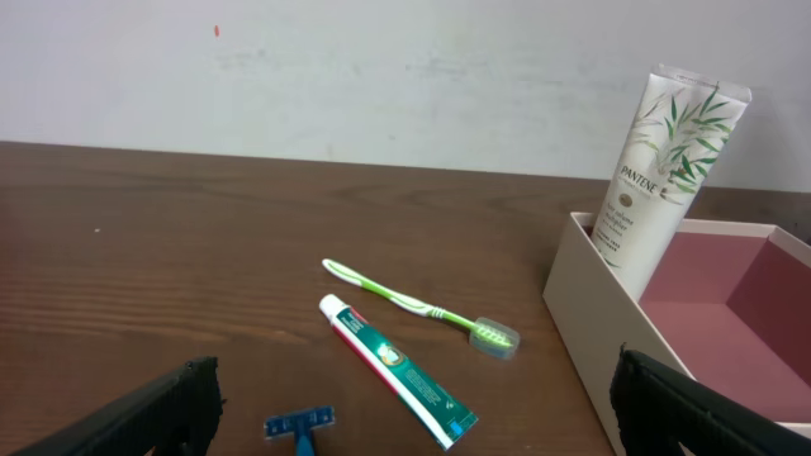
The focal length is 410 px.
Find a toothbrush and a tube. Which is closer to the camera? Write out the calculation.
Toothbrush: pixel (494, 337), depth ≈ 31.7 cm
Tube: pixel (691, 105), depth ≈ 24.4 cm
Compare the depths: 24.4 < 31.7
Closer to the camera: tube
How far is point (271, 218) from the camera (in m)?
0.463
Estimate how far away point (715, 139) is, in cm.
23.8
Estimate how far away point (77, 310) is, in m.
0.323
